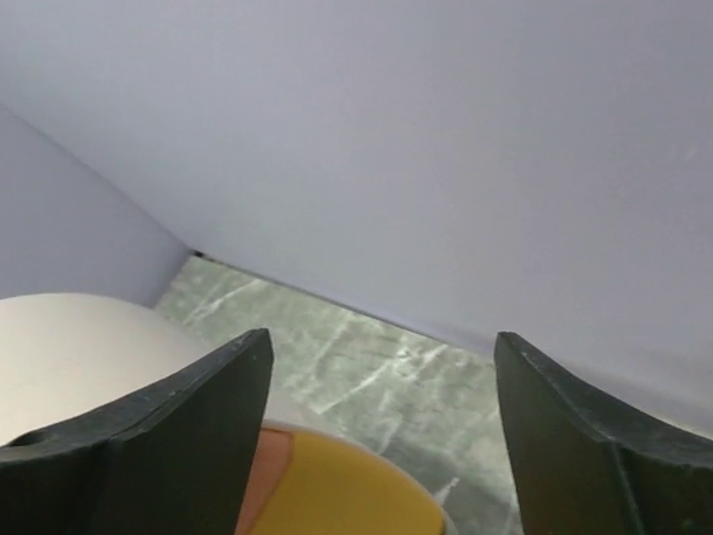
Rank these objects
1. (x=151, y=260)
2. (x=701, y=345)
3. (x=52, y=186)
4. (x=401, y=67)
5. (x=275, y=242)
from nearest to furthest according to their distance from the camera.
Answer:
1. (x=401, y=67)
2. (x=701, y=345)
3. (x=275, y=242)
4. (x=52, y=186)
5. (x=151, y=260)

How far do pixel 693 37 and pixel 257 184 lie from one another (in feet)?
0.876

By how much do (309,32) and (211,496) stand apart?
141 millimetres

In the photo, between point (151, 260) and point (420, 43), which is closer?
point (420, 43)

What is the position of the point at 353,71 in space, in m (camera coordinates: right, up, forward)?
(-0.001, 0.065, 0.179)

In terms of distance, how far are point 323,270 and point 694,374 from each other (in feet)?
0.910

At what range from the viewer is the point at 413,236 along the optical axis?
0.263 m

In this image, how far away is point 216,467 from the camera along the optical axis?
4.36 inches

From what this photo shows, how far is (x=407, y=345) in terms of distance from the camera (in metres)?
0.390

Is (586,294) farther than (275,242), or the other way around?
(275,242)

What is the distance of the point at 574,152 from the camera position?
147 mm

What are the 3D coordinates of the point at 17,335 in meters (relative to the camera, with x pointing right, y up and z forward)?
(-0.126, -0.026, 0.209)

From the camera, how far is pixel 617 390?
272mm

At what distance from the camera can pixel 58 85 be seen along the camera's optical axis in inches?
16.82

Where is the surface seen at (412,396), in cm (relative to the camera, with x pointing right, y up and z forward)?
(3.8, -8.7, 36.0)

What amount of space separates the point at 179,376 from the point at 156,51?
204 millimetres

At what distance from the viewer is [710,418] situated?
9.19 inches

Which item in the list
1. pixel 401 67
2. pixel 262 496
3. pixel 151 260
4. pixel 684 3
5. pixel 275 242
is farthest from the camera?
pixel 151 260

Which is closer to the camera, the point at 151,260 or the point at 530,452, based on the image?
the point at 530,452

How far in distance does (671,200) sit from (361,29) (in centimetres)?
10.1

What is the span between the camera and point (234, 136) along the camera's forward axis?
28.9 centimetres

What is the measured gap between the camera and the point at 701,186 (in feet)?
0.424

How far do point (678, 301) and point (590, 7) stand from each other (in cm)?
11.2
